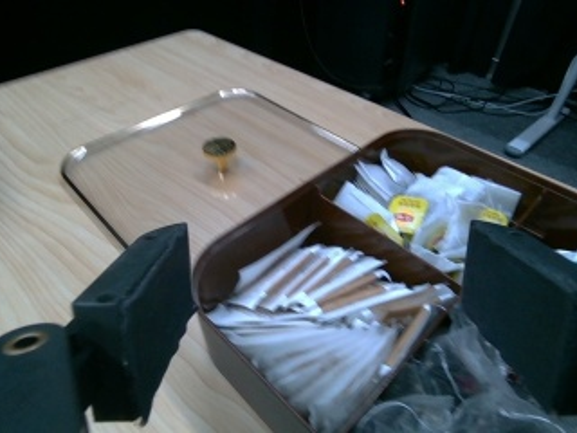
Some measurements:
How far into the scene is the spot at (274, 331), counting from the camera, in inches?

about 8.4 in

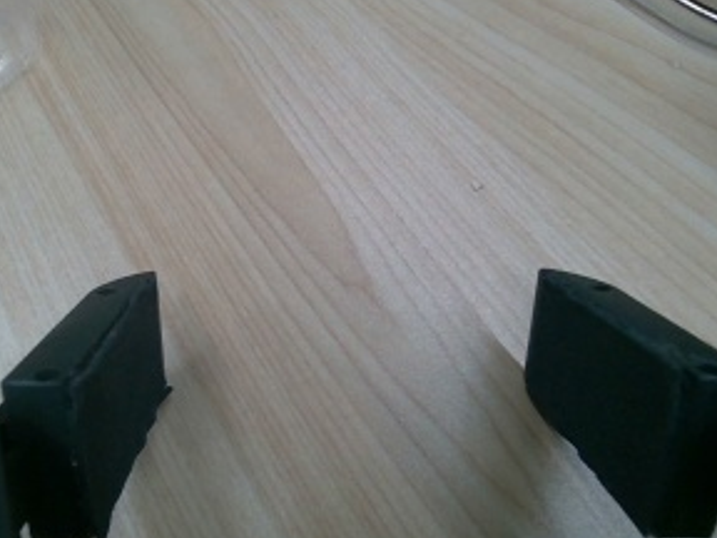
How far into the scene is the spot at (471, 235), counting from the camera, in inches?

about 4.9 in

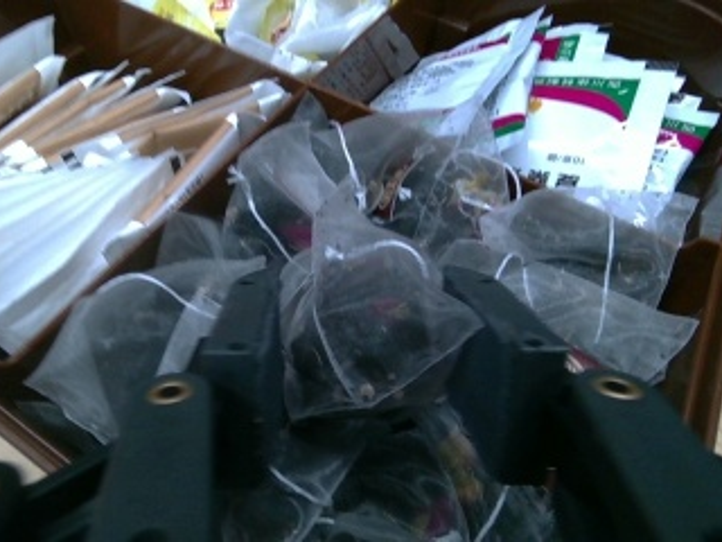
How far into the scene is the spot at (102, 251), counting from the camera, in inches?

about 4.7 in

